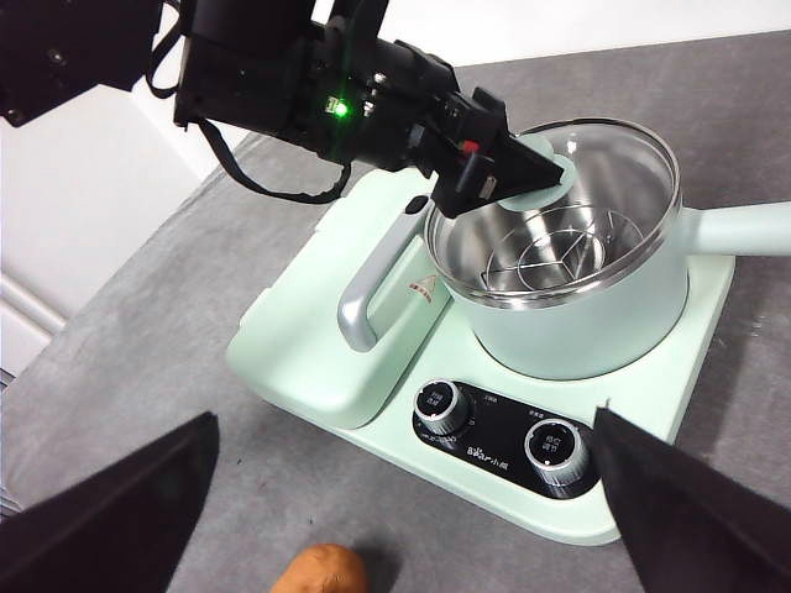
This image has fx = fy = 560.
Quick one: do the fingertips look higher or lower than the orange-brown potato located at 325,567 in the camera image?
higher
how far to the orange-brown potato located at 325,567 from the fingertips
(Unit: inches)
11.5 in
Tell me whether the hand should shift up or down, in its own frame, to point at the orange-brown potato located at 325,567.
down
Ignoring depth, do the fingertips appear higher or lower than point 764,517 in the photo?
higher
